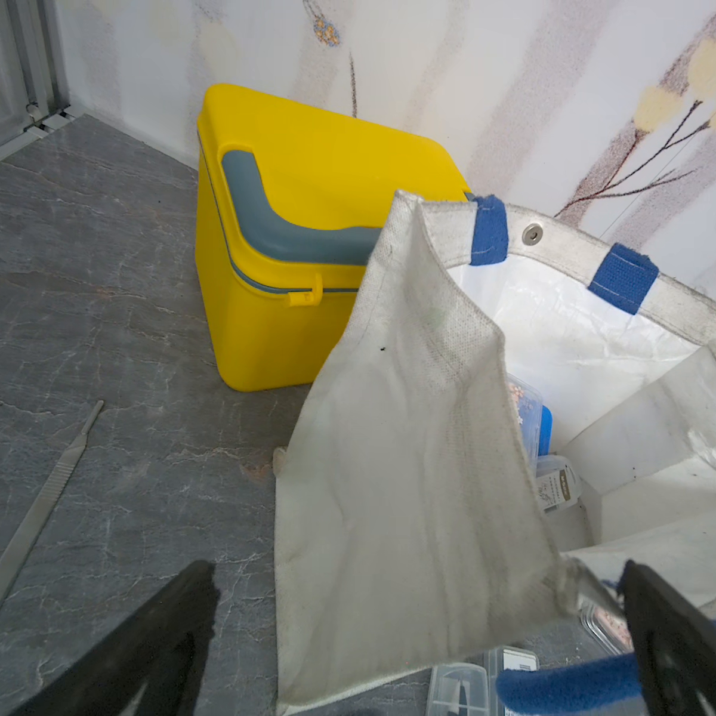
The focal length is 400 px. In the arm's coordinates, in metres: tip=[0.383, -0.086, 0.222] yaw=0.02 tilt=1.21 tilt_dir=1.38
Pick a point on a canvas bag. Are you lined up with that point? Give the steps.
Canvas bag: pixel (584, 317)
Going straight down, the gripper lands at: (250, 653)
Error right in the picture ≈ 0.163 m
Error up in the picture ≈ 0.188 m
Picture right, in the arm's axes = (cos(yaw), sin(yaw)) = (cos(0.02), sin(0.02)) = (1.000, 0.020)
Picture up, in the arm's axes = (-sin(yaw), cos(yaw)) = (-0.020, 1.000)
Move = error right × picture right + error up × picture up = 0.163 × (1.000, 0.020) + 0.188 × (-0.020, 1.000) = (0.159, 0.191) m
Target = tip + move = (0.383, -0.086) + (0.159, 0.191) = (0.542, 0.105) m
Distance to move = √(0.159² + 0.191²) = 0.249 m
Lined up (within 0.02 m)? 0.249 ≥ 0.02, so no
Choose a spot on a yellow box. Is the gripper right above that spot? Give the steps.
Yellow box: pixel (314, 170)
Going straight down, the gripper lands at: (250, 653)
Error right in the picture ≈ -0.046 m, after correcting for the viewing angle (in raw pixels, the point is right of the landing spot)
Error up in the picture ≈ 0.226 m
Picture right, in the arm's axes = (cos(yaw), sin(yaw)) = (cos(0.02), sin(0.02)) = (1.000, 0.020)
Picture up, in the arm's axes = (-sin(yaw), cos(yaw)) = (-0.020, 1.000)
Move = error right × picture right + error up × picture up = -0.046 × (1.000, 0.020) + 0.226 × (-0.020, 1.000) = (-0.051, 0.225) m
Target = tip + move = (0.383, -0.086) + (-0.051, 0.225) = (0.332, 0.139) m
Distance to move = √((-0.051)² + 0.225²) = 0.231 m
Lined up (within 0.02 m)? 0.231 ≥ 0.02, so no
